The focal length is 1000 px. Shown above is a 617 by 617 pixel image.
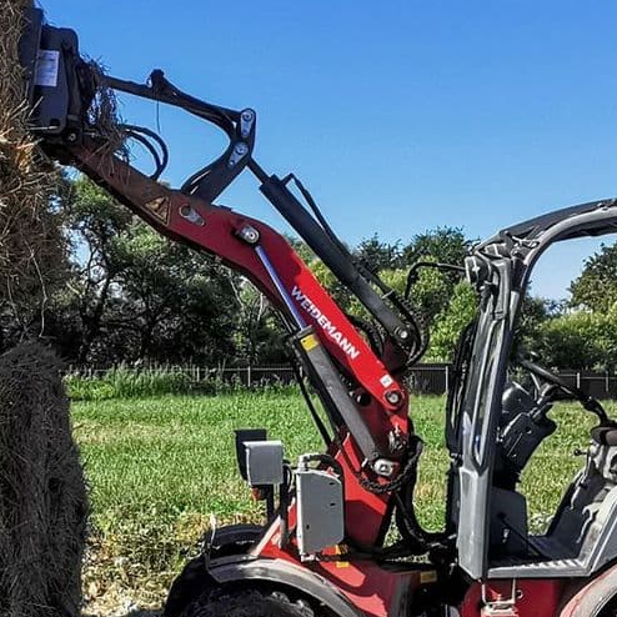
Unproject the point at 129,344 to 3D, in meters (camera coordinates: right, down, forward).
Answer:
(-5.63, 1.12, 31.35)

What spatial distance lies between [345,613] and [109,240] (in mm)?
25004

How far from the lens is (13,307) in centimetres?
553

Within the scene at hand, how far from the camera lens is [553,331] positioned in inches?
1071

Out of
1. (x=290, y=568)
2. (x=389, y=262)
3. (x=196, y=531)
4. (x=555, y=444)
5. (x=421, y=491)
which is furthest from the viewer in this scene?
(x=389, y=262)

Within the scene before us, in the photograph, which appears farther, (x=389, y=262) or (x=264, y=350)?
(x=389, y=262)

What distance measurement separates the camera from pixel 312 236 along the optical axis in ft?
16.4

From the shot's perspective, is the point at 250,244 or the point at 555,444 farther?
the point at 555,444

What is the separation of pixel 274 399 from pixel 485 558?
70.5 feet

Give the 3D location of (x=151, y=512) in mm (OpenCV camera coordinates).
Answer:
(-1421, 1852, 8984)

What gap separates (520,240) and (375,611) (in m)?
1.90

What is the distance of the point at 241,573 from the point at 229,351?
1104 inches

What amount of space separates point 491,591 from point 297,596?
3.00 ft

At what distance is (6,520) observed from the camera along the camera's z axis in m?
4.60

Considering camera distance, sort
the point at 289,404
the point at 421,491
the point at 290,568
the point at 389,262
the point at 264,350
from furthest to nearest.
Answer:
the point at 389,262, the point at 264,350, the point at 289,404, the point at 421,491, the point at 290,568

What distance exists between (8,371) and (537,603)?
275 cm

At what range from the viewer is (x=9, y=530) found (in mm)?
4607

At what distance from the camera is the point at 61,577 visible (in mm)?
5404

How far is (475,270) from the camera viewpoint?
5.02 meters

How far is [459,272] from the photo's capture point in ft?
17.6

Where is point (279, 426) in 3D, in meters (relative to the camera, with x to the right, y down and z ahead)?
(-0.52, 2.08, 17.53)

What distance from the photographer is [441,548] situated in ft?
16.6

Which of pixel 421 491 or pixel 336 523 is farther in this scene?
pixel 421 491
